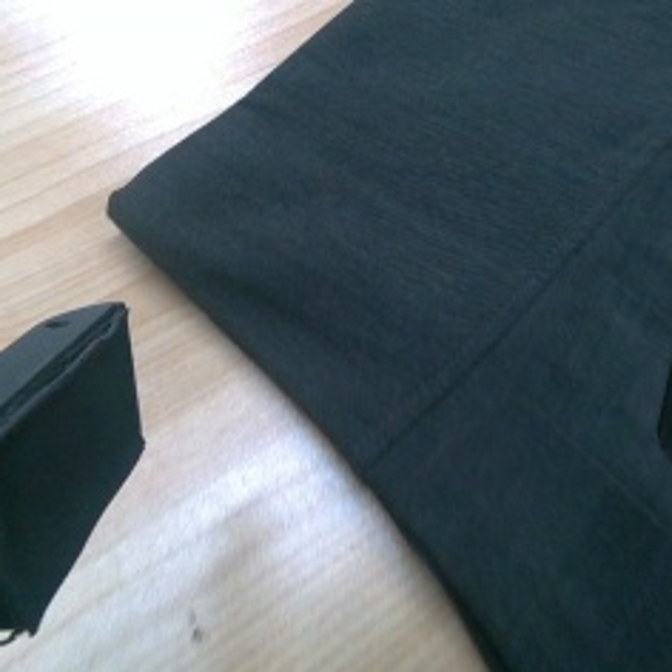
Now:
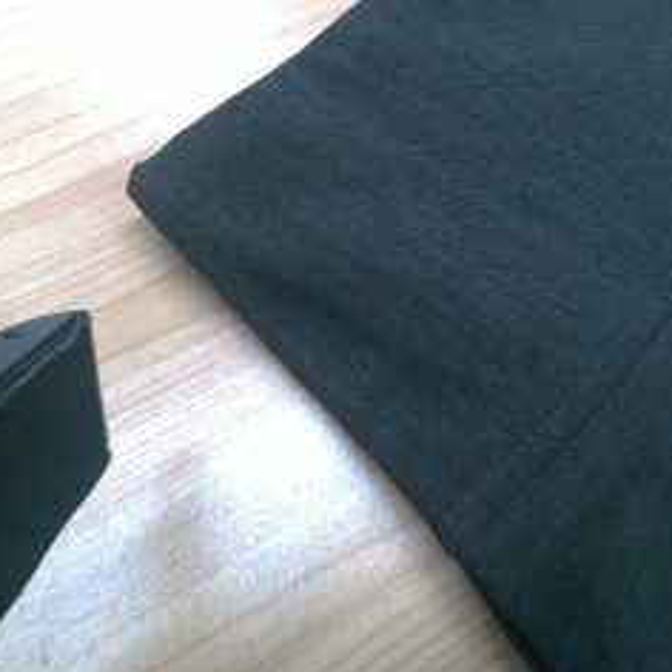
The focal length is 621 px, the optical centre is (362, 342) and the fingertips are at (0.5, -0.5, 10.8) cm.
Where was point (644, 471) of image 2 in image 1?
[513, 410]
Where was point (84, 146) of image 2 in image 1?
[75, 179]
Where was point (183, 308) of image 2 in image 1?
[157, 303]
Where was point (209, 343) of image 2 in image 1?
[177, 329]
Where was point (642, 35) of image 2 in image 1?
[528, 68]
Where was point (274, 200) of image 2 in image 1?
[223, 215]
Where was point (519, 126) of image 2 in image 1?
[425, 147]
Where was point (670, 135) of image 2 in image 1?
[548, 147]
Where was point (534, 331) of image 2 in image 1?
[430, 307]
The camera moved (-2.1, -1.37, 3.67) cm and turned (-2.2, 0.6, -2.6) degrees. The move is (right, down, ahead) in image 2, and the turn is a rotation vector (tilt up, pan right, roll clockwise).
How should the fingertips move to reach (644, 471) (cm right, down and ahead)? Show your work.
Same point in image 1: (513, 410)
Lens distortion: small
With the camera's turn undone = (513, 410) rotated by (2.2, -0.6, 2.6) degrees = (503, 392)
Disparity in x = 503 − 644 = -141 px
Pixels from centre = 503 − 362 = 141 px
Depth = (focal length × move right − pixels from centre × move ahead) ÷ disparity = (621 × (-2.1) − 141 × 3.67) ÷ (-141) = (-1304.1 − 517.47) ÷ (-141) = -1821.57 ÷ (-141) = 12.9 cm
Right of the camera = (x − centre x) × depth ÷ focal length = (644 − 362) × 12.9 ÷ 621 = 5.9 cm
Down from the camera = (y − centre y) × depth ÷ focal length = (471 − 342) × 12.9 ÷ 621 = 2.7 cm
Offset = (right, down, depth) − fingertips = (5.9, 2.7, 12.9) − (0.5, -0.5, 10.8) = (5.4, 3.2, 2.1) cm
Would the fingertips close on that exact spot? no
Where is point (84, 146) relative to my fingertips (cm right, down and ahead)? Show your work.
Same point in image 1: (75, 179)
Lens distortion: small, but the shift is too small to rely on once the turn is undone
Depth by eye ≈ 16.1 cm
Right of the camera = (x − centre x) × depth ÷ focal length = (84 − 362) × 16.1 ÷ 621 = -7.2 cm
Down from the camera = (y − centre y) × depth ÷ focal length = (146 − 342) × 16.1 ÷ 621 = -5.1 cm
Offset = (right, down, depth) − fingertips = (-7.2, -5.1, 16.1) − (0.5, -0.5, 10.8) = (-7.7, -4.6, 5.3) cm
Would the fingertips close on that exact spot? no
